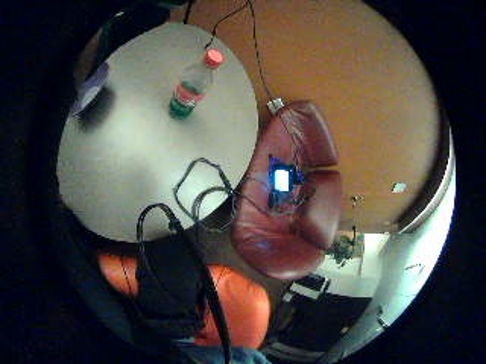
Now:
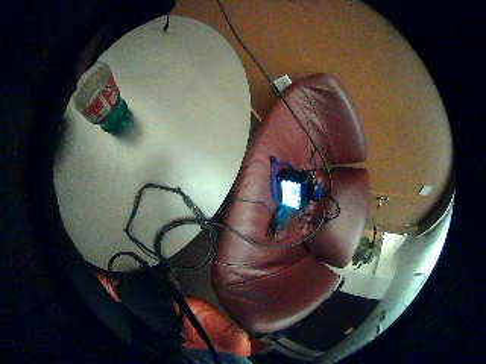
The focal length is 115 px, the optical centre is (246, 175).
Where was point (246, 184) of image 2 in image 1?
[254, 170]
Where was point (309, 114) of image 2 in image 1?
[294, 128]
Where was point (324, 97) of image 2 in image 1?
[305, 118]
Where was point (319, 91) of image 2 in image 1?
[302, 114]
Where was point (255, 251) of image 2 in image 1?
[261, 217]
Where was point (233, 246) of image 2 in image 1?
[247, 210]
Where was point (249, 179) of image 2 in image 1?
[256, 167]
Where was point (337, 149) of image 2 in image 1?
[314, 155]
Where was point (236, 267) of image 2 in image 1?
[249, 226]
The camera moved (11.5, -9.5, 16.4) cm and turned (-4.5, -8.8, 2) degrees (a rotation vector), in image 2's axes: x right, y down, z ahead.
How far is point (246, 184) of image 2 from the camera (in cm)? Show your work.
Match in image 1: (254, 170)
Lens distortion: small
With the camera's turn undone = (254, 170) rotated by (4.5, 8.8, -2) degrees = (272, 160)
Parallax in x = 272 − 246 = 26 px
Pixels from centre = 272 − 246 = 26 px
Depth = (focal length × move right − pixels from centre × move ahead) / parallax = (115 × 11.5 − 26 × 16.4) / 26 = (1322.5 − 426.4) / 26 = 896.1 / 26 = 34.5 cm
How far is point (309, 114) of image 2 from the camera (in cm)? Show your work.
Match in image 1: (294, 128)
Lens distortion: too large to triangulate
Depth ≈ 44.9 cm
